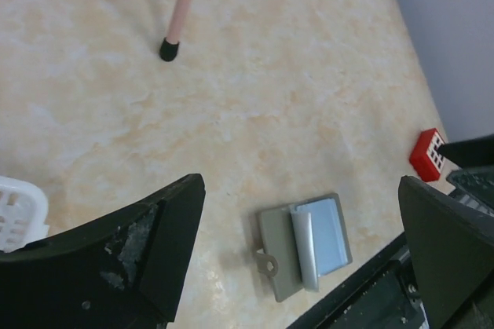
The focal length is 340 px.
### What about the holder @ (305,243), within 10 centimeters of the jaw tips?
nope

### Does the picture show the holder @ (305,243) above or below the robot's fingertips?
below

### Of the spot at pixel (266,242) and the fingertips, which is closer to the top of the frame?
the fingertips

